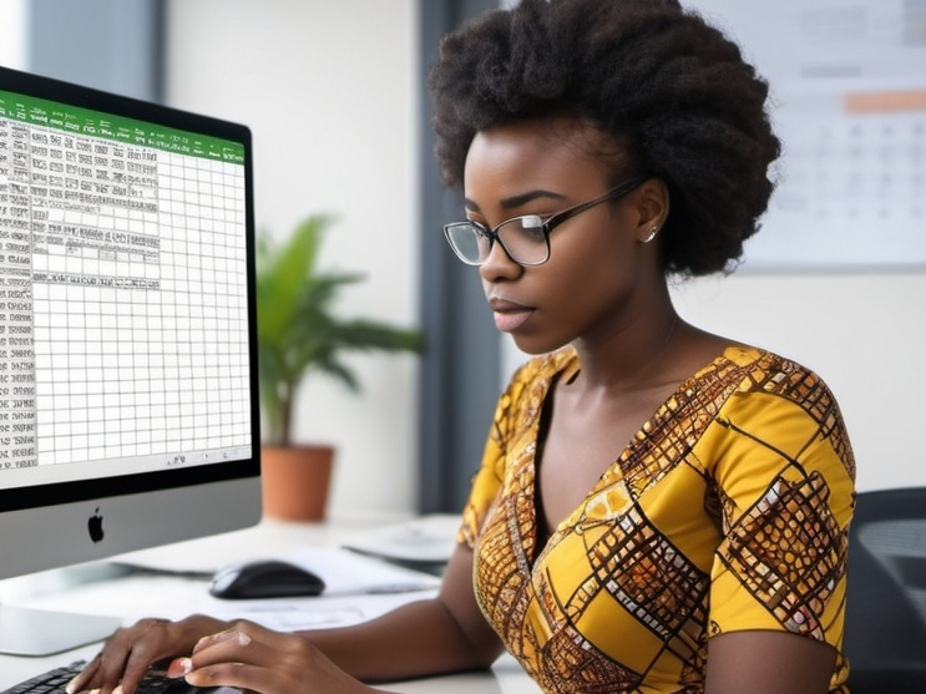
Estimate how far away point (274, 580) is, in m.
1.390
